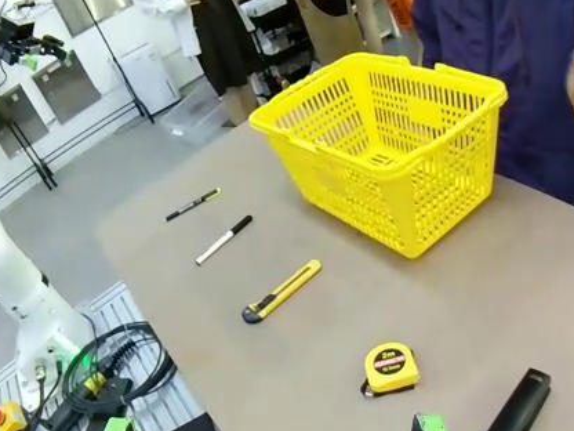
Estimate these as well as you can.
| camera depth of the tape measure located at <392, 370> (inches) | 22.4 |
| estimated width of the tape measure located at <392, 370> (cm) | 5.9 |
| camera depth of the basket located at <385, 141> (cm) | 91.3 |
